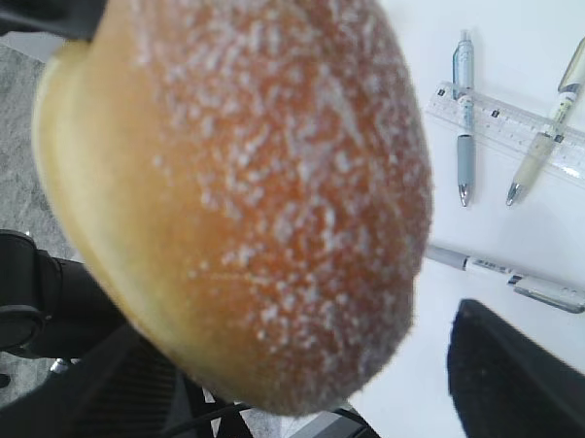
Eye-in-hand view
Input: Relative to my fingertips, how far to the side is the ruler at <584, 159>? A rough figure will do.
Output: right 8in
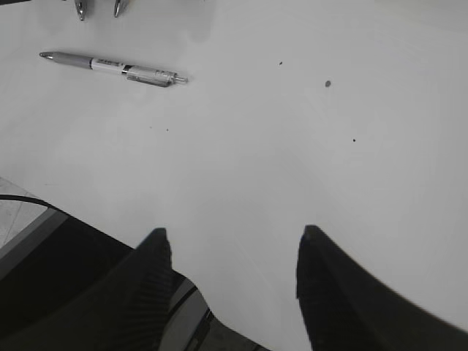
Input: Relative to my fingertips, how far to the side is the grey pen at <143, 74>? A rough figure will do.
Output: left 3in
